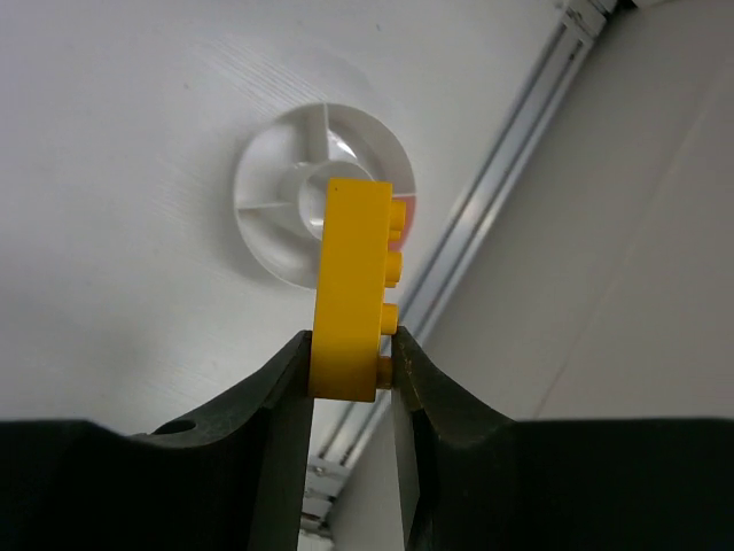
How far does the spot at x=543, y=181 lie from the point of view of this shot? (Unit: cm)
52.4cm

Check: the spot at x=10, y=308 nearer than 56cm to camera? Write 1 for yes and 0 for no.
1

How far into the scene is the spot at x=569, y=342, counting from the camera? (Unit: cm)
40.6cm

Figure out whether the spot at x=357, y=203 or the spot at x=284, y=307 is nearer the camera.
the spot at x=357, y=203

